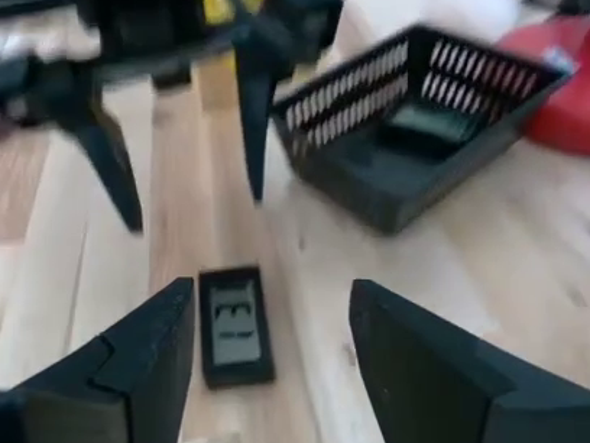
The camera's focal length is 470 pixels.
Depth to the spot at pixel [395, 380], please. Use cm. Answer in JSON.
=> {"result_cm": 8.6}
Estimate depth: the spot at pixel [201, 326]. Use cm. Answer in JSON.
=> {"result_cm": 23.7}
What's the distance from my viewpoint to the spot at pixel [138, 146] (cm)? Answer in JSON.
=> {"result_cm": 36.1}
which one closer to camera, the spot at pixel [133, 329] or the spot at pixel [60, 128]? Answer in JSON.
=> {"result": "spot at pixel [133, 329]"}
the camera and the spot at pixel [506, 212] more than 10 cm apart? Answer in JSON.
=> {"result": true}
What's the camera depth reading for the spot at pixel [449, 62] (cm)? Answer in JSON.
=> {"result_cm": 35.1}
